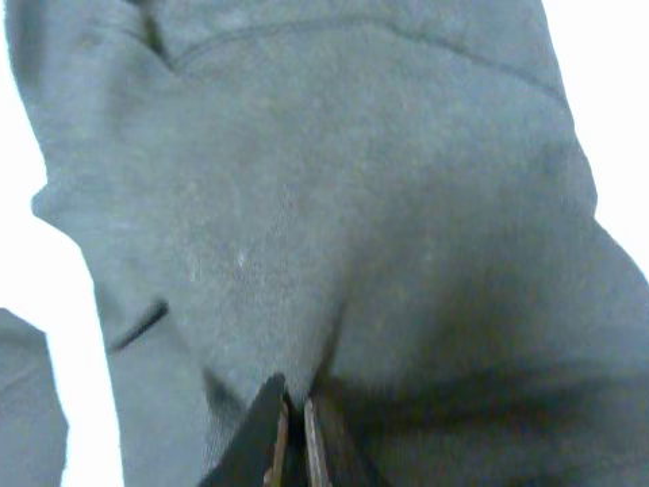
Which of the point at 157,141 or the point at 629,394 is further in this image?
the point at 157,141

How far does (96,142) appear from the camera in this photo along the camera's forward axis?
152 millimetres

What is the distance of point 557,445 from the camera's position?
128 millimetres

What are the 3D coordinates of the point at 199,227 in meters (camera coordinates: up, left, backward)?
(0.005, 0.041, -0.141)

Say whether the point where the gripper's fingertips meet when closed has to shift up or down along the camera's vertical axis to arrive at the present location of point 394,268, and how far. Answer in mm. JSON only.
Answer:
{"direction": "up", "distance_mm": 27}

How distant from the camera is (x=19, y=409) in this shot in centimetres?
15.3

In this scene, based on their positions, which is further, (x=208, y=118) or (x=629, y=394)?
(x=208, y=118)

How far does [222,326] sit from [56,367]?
71mm

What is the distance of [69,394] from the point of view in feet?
0.486

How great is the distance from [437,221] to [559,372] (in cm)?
5.4

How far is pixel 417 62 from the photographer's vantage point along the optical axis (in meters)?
0.146

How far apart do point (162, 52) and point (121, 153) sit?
4.3 centimetres

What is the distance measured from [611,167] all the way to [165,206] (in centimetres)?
15.2

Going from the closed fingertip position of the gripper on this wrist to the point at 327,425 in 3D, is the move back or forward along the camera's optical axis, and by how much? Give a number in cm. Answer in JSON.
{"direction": "back", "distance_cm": 2.5}

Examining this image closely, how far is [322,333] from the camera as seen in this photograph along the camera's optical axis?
0.418 ft

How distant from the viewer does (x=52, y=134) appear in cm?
16.2

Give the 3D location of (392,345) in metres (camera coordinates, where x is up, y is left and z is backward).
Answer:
(-0.029, -0.019, -0.128)

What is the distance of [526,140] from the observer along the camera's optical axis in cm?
14.0

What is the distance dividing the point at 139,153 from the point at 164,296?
5.1 cm

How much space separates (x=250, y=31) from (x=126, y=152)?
0.203ft

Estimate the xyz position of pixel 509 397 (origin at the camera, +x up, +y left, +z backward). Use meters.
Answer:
(-0.044, -0.052, -0.129)

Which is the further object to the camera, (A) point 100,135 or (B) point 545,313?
(A) point 100,135

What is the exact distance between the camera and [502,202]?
0.138 m

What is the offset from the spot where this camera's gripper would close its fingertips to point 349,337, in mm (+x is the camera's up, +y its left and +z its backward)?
(7, -14, -34)

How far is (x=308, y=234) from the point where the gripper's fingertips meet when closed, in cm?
5.5
